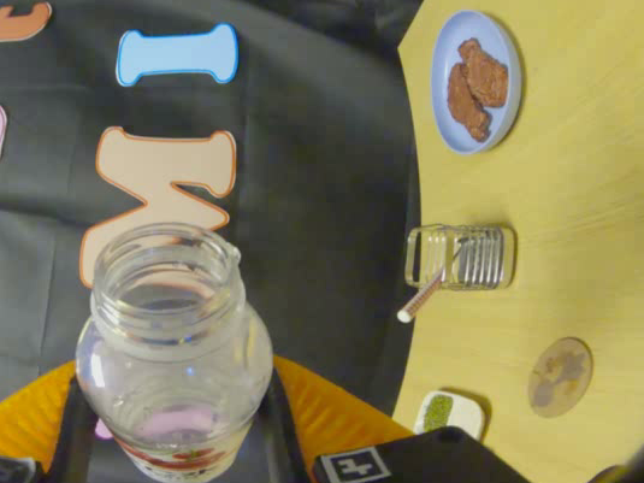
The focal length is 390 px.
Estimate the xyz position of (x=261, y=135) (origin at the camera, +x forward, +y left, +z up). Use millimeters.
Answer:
(749, 112, 239)

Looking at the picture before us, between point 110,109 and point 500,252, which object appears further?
point 110,109

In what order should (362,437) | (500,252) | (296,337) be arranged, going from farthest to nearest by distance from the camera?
(296,337) → (500,252) → (362,437)

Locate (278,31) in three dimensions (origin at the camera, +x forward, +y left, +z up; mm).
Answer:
(786, 63, 542)

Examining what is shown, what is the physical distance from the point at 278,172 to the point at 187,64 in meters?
0.37

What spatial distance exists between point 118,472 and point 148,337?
32.40 inches

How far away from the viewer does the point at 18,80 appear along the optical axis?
0.71m

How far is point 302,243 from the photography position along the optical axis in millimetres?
724

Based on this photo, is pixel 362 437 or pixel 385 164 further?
pixel 385 164

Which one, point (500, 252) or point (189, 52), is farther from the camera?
point (189, 52)

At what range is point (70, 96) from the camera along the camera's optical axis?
72.0 cm

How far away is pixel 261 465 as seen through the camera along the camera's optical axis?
0.65 meters

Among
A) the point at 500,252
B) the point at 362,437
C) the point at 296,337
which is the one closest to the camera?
the point at 362,437

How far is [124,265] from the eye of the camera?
96 mm

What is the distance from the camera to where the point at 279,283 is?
71.0 centimetres

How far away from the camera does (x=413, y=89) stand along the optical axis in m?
0.68

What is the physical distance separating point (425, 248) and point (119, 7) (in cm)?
98.4

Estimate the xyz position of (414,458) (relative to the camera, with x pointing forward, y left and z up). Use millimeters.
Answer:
(81, -28, -59)

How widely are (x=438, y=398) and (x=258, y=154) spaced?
1.895 ft

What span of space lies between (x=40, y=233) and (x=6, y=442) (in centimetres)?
78.7

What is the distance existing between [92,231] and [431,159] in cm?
64.8

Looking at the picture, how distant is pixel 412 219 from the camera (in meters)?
0.74

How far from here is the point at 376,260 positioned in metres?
0.73
